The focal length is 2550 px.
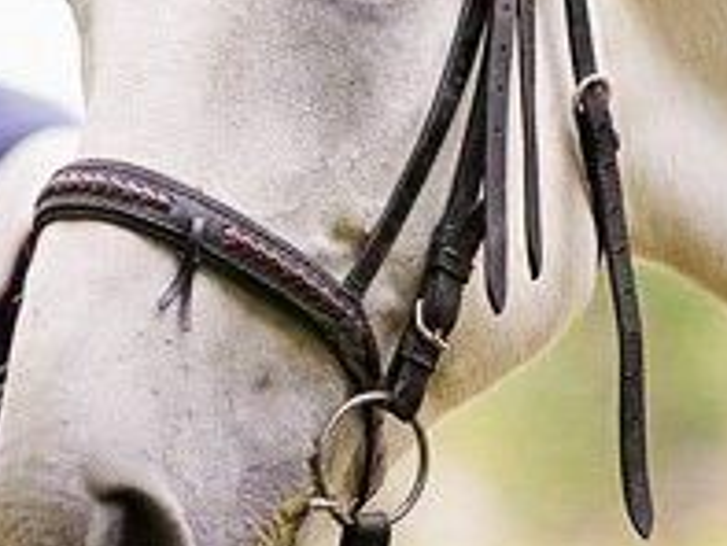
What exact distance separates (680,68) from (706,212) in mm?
168

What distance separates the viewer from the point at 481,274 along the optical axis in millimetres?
2715

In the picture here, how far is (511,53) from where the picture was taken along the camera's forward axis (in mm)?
2694

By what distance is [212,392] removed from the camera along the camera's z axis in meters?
2.49

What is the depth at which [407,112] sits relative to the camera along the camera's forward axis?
2.65m

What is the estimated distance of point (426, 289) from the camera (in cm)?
264

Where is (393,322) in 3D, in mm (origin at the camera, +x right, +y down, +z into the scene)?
(30, 51, 2644)

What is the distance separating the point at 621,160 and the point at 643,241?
0.49 feet

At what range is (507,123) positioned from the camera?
106 inches

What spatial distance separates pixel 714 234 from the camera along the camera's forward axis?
296 centimetres

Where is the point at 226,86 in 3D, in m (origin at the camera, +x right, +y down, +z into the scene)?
(-0.14, -0.19, 2.54)

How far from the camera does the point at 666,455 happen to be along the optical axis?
76.4 feet

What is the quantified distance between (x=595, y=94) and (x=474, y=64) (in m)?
0.18

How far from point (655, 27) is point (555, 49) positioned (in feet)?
0.58

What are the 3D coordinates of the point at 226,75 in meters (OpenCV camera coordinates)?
(-0.14, -0.20, 2.54)

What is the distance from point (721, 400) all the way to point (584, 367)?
3.97 feet

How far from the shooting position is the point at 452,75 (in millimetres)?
2674
